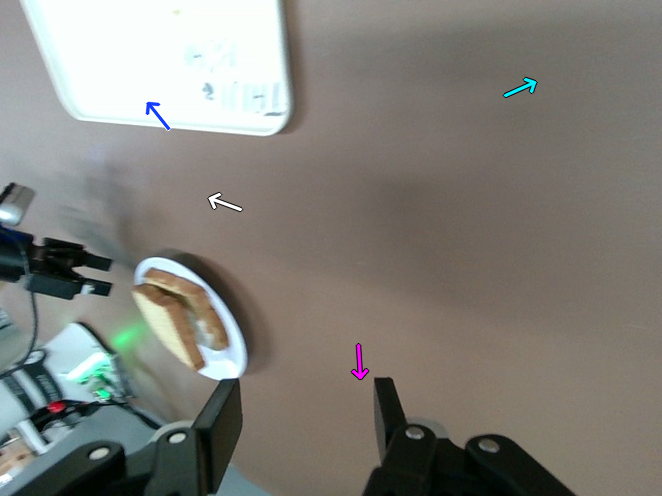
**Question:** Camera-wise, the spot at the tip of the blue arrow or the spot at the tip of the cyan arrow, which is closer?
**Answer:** spot at the tip of the cyan arrow

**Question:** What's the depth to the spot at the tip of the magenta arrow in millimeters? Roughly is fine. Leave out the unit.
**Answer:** 497

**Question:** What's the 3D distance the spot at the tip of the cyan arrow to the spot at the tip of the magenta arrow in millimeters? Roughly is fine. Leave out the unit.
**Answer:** 372

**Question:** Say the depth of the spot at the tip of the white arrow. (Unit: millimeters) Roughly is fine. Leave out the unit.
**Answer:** 488

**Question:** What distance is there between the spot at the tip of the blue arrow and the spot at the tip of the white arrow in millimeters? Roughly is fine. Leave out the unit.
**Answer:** 129

